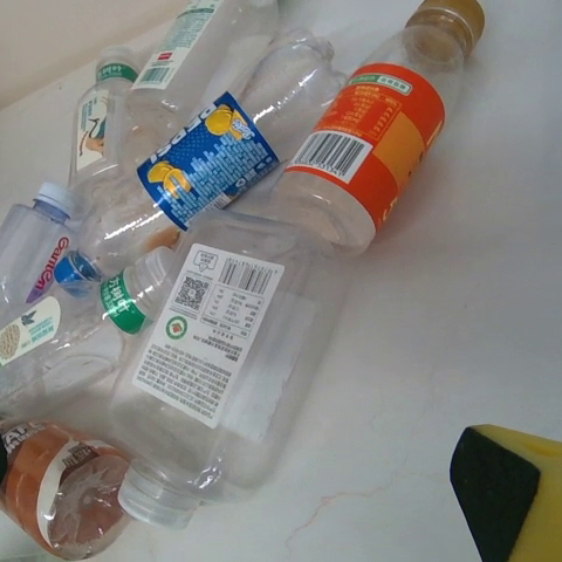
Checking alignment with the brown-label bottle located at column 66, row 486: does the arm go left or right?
Looks like left.

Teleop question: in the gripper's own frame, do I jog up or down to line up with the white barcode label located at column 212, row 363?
In the gripper frame, the vertical direction toward the white barcode label located at column 212, row 363 is down.

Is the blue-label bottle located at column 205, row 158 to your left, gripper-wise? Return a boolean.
true

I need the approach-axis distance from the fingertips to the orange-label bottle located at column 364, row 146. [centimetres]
I'd say 15.4 centimetres.

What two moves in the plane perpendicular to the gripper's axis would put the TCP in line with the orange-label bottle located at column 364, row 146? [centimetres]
The sideways and vertical offset from the gripper's axis to the orange-label bottle located at column 364, row 146 is 6.5 centimetres right and 3.1 centimetres up.

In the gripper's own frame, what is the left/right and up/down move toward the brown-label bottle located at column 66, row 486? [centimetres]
The sideways and vertical offset from the gripper's axis to the brown-label bottle located at column 66, row 486 is 8.0 centimetres left and 12.2 centimetres down.

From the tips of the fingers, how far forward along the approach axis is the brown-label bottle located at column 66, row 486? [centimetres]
I'd say 8.9 centimetres.

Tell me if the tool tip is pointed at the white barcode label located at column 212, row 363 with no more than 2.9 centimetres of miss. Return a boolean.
false

